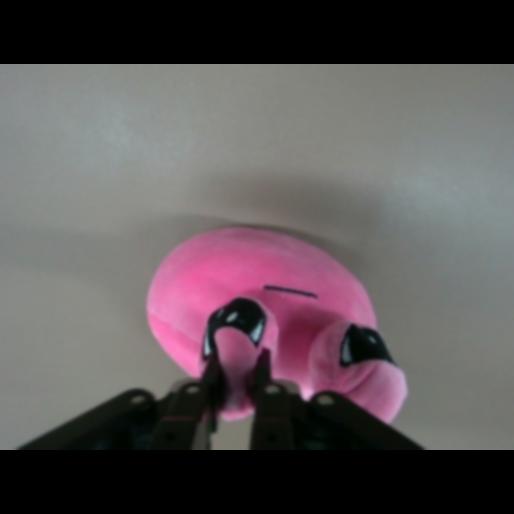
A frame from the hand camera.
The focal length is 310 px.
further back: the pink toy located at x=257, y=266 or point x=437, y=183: point x=437, y=183
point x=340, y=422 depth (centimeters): 9.8
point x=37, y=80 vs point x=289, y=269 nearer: point x=289, y=269
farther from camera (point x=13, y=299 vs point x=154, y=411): point x=13, y=299
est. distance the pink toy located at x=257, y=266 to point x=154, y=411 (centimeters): 11.1
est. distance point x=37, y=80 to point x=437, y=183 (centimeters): 37.9
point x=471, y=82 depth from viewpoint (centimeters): 28.9
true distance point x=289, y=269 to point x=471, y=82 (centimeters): 26.2
